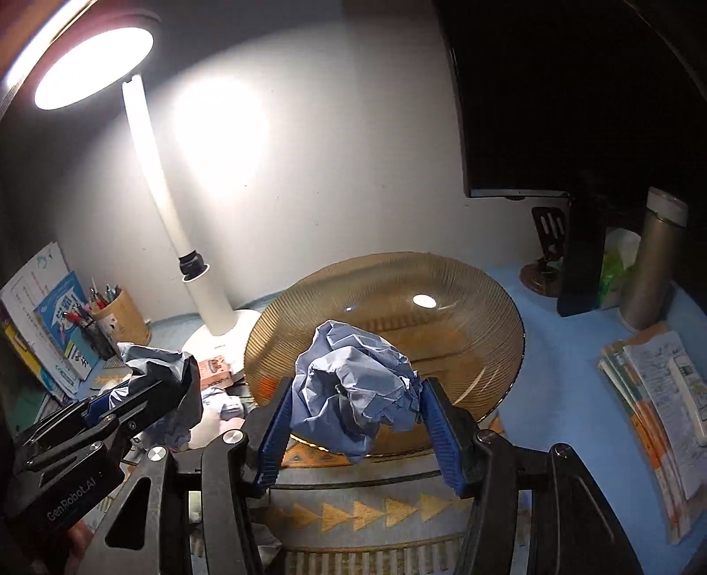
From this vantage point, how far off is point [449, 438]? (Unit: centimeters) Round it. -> 7cm.
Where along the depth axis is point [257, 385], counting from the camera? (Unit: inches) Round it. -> 9in.
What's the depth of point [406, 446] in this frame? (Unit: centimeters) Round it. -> 16cm.
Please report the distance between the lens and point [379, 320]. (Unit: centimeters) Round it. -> 35cm.
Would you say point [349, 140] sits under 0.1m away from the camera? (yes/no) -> No.
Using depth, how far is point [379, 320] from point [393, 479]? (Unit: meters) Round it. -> 0.20m.
